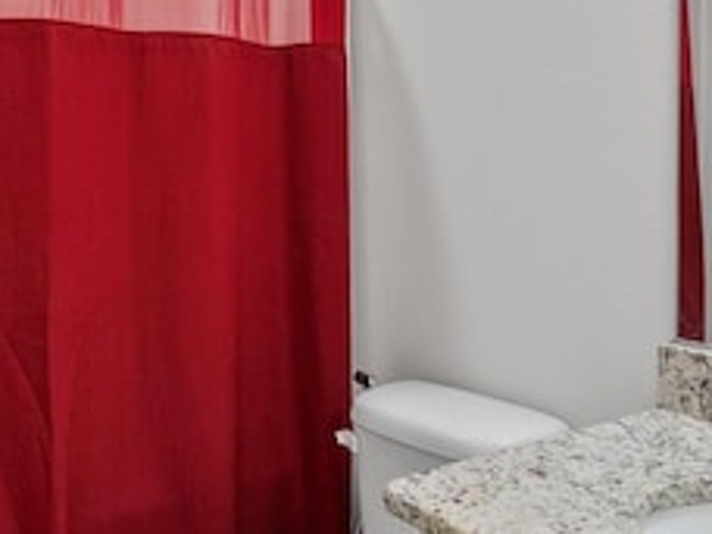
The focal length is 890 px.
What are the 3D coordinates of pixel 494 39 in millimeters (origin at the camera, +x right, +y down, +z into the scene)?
(262, -431, 1616)

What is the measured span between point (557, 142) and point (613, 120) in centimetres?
13

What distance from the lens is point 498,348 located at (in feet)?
5.57

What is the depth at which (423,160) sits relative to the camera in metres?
1.84

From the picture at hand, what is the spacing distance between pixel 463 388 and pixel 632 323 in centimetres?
45

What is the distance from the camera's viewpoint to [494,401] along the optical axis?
1.68 meters

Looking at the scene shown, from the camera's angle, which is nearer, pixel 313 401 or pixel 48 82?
pixel 48 82

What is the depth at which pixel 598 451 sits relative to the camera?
1.21 meters

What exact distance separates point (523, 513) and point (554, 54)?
2.67 feet

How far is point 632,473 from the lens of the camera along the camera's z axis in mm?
1137

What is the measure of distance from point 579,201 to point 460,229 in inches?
12.6

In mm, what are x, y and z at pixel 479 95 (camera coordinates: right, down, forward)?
(238, -333, 1667)

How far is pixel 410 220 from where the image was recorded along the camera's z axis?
189cm

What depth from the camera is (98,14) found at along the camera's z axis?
5.50ft

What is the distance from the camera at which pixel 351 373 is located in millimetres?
2065

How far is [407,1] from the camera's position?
1825mm

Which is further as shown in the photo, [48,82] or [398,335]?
[398,335]

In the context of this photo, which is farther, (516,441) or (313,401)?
(313,401)

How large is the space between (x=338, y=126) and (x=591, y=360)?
2.57 feet

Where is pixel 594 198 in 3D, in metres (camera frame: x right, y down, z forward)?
(0.40, -0.12, 1.46)

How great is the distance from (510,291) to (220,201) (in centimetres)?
63
